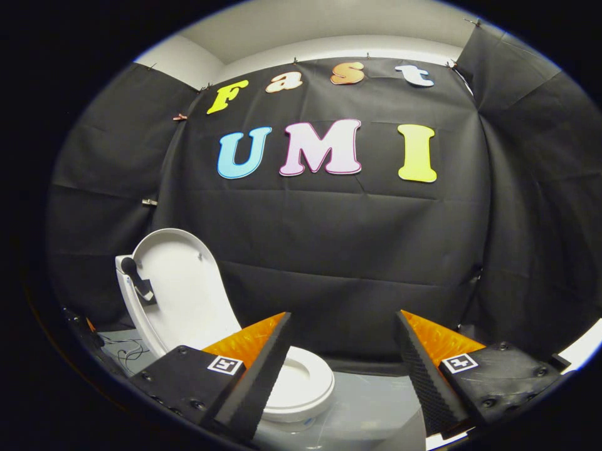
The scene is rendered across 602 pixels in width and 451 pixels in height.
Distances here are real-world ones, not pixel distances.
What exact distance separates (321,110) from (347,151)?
336 millimetres

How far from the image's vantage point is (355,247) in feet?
2.49

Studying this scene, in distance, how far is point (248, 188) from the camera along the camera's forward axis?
96.7 centimetres

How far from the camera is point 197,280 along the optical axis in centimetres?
61.8

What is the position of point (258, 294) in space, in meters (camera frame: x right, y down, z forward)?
(-0.208, 0.357, 0.886)

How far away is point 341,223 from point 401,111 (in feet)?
2.24

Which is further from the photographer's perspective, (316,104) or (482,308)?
(316,104)

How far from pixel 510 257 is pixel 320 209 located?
794 mm

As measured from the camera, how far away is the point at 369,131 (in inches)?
31.01

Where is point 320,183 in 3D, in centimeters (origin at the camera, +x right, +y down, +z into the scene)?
(7.5, -20.2, 83.8)

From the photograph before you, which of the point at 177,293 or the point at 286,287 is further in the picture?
the point at 286,287

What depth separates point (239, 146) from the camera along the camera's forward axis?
3.408 feet

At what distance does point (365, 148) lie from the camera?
30.91 inches

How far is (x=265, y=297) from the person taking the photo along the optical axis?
34.35 inches

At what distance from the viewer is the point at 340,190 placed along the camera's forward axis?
804mm

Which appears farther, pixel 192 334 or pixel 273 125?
pixel 273 125

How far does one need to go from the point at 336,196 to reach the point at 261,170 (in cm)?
40.8

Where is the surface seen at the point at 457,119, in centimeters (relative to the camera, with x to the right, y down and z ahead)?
(69.5, -60.7, 63.6)

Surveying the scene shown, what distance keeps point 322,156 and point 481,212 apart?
0.73 m

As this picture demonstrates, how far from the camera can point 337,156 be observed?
82.5cm

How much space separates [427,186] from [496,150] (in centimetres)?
40.9
